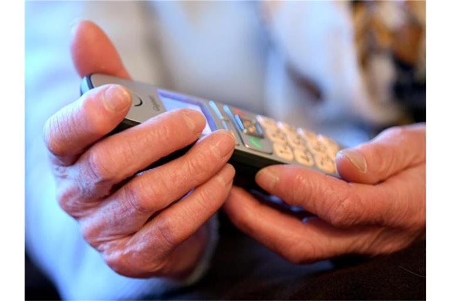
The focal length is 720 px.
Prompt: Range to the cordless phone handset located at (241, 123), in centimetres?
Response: About 33.4 cm.

